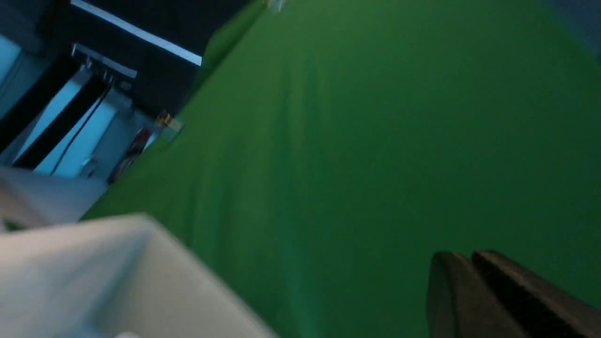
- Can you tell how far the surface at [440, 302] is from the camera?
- Close to 10.7 centimetres.
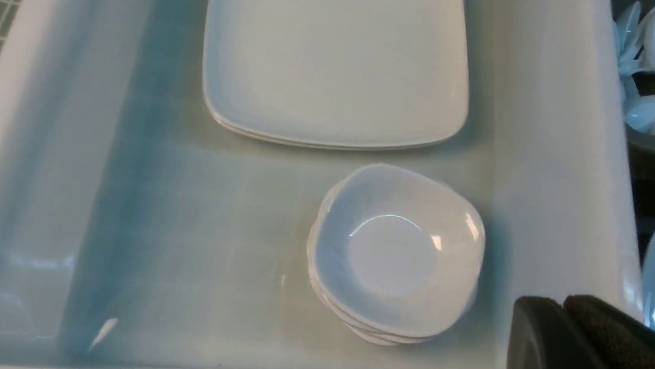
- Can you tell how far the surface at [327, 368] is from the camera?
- Close to 41.6 centimetres.
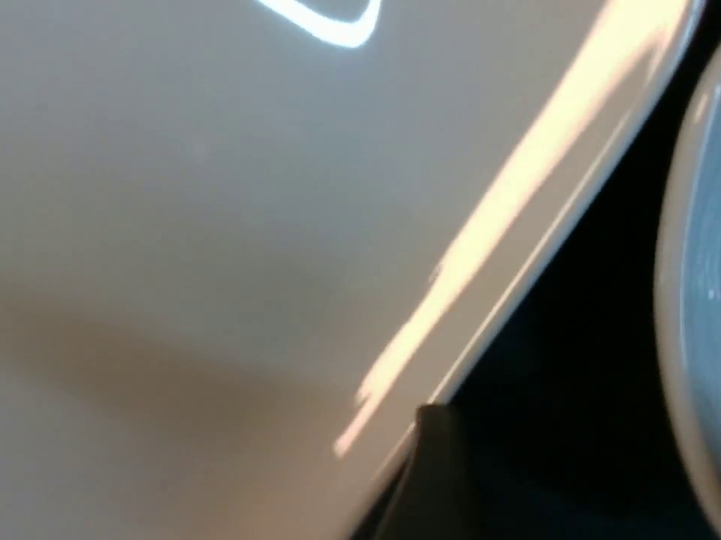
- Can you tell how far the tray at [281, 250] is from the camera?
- Close to 13.2 centimetres.
